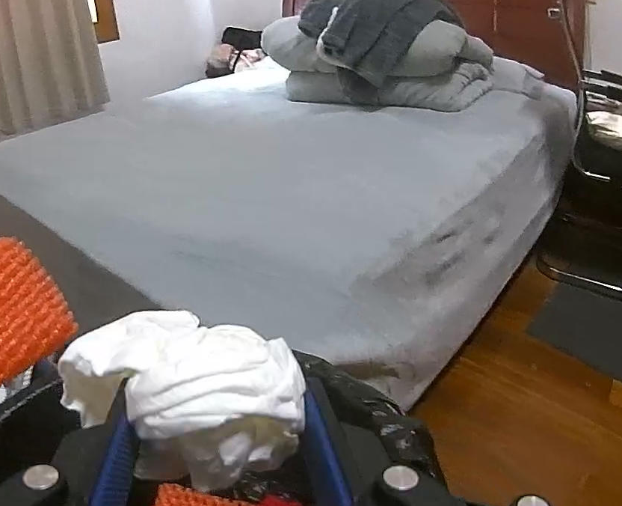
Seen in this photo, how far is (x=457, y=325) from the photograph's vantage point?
2.823 feet

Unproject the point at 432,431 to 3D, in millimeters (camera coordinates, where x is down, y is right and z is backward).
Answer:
(354, 260, -865)

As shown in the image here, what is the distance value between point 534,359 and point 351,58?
96.8cm

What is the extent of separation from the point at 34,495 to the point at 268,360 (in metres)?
0.07

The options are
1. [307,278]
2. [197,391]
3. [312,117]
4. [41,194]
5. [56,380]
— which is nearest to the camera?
[197,391]

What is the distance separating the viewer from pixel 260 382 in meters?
0.11

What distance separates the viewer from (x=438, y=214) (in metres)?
0.74

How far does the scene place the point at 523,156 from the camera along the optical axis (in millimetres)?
1104

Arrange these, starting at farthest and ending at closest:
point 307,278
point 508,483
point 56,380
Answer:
point 508,483
point 307,278
point 56,380

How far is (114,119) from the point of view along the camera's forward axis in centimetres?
158.9

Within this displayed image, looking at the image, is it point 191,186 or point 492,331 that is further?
point 492,331

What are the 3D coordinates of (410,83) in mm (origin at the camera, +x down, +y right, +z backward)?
(-522, 323, -1340)

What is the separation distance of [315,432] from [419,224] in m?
0.63

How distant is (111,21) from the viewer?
86.96 inches

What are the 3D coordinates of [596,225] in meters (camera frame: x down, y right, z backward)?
(-0.124, 1.158, -1.574)

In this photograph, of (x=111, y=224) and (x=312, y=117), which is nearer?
(x=111, y=224)

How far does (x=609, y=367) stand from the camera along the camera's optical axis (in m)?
0.97

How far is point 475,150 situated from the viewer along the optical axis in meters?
0.99

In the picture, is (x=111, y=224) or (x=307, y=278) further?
(x=111, y=224)

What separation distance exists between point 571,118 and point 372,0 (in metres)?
0.94

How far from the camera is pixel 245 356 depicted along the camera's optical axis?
0.367 feet

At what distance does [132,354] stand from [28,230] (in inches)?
40.94

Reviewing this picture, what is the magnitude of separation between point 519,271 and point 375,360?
99.5 cm
